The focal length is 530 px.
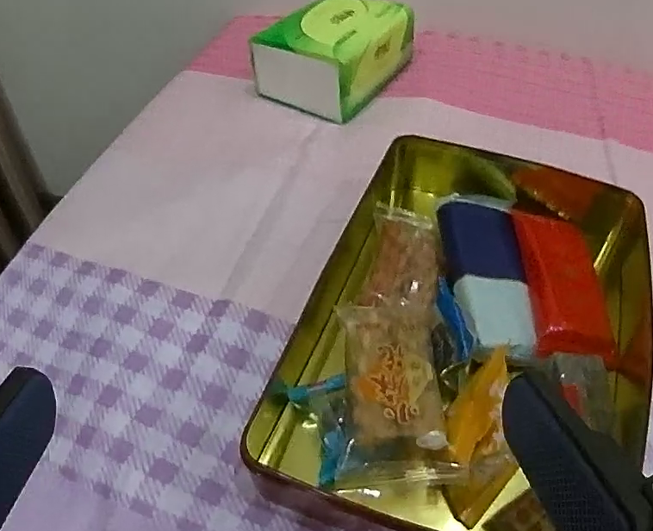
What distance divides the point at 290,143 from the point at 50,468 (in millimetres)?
297

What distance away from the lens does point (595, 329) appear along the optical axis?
27.5cm

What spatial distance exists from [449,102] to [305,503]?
1.180ft

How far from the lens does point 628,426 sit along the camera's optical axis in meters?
0.227

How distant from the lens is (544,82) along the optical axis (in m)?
0.472

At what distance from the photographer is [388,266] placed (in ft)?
1.007

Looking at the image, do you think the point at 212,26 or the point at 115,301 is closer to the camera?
the point at 115,301

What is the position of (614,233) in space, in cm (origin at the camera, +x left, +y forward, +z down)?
(-19.7, 32.4, -1.8)

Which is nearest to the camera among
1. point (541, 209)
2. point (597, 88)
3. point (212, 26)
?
point (541, 209)

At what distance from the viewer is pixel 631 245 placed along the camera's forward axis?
0.299 metres

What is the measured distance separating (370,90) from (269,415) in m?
0.311

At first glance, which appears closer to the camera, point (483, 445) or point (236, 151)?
point (483, 445)

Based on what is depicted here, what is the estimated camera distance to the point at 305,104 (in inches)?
17.23

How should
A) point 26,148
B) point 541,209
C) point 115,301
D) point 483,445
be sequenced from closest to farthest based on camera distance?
point 483,445
point 115,301
point 541,209
point 26,148

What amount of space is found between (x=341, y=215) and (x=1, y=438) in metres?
0.302

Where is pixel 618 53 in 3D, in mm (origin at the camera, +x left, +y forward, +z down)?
(-325, 481, -220)

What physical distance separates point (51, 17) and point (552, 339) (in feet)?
2.570

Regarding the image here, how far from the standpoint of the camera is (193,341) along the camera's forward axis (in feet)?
0.984

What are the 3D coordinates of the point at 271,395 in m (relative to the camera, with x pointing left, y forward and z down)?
(0.023, 0.228, 0.057)

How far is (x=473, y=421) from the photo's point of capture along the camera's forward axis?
229mm

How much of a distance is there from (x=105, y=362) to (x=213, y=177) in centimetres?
16.8

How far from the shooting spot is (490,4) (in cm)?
49.3
